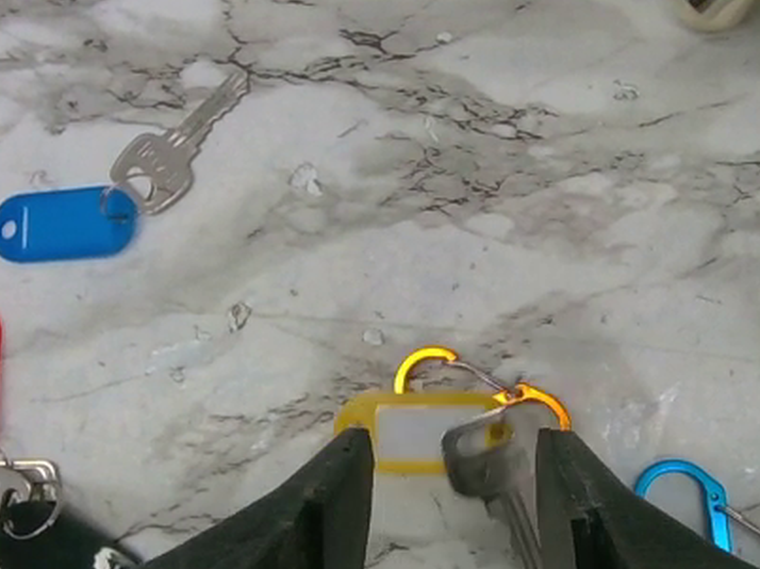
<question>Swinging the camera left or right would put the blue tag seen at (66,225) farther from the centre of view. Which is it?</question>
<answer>Right</answer>
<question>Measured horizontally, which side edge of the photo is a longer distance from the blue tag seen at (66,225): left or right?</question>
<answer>Right</answer>
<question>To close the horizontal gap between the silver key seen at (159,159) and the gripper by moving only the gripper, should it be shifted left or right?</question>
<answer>Left</answer>
